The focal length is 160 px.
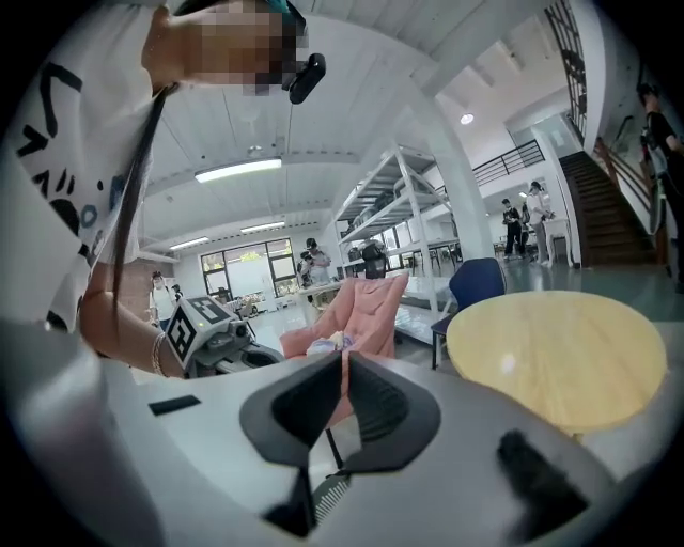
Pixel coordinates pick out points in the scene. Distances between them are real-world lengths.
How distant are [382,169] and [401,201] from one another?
1.483 feet

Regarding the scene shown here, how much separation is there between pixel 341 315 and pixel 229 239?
4.690m

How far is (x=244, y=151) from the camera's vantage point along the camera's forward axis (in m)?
1.740

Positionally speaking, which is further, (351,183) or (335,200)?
(335,200)

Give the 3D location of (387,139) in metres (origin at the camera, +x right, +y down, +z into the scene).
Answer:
(0.584, -1.854, 1.868)

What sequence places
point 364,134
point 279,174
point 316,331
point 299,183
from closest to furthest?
1. point 316,331
2. point 364,134
3. point 279,174
4. point 299,183

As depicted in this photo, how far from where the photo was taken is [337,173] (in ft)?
9.861

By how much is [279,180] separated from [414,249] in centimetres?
283.4

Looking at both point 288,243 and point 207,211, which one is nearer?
point 207,211

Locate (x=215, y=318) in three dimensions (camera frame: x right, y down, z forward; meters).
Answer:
(-0.173, 0.065, 0.174)

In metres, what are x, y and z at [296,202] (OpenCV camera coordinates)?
(-1.272, -1.751, 3.863)

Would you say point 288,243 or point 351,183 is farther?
point 288,243

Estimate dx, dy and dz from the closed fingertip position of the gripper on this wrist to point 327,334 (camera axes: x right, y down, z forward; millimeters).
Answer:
(-121, 394, 956)

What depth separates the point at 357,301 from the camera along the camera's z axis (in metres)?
1.113

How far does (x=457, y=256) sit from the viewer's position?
482.4 centimetres

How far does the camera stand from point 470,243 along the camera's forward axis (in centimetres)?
117.6

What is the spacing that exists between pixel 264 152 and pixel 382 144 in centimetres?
174.2

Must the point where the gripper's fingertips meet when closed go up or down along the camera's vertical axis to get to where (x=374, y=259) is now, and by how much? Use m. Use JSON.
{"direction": "up", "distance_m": 0.170}

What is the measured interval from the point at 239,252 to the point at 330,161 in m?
3.651

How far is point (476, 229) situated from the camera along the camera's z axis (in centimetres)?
110.2

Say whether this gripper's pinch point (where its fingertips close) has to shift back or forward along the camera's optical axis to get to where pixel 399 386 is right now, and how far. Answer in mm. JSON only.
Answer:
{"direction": "back", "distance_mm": 37}

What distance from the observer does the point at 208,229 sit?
327.4 centimetres

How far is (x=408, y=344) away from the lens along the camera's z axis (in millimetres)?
1571

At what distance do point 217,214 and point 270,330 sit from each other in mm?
2979

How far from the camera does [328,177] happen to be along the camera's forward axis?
3111mm

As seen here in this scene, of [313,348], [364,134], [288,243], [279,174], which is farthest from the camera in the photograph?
[288,243]

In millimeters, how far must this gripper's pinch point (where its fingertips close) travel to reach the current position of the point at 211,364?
166
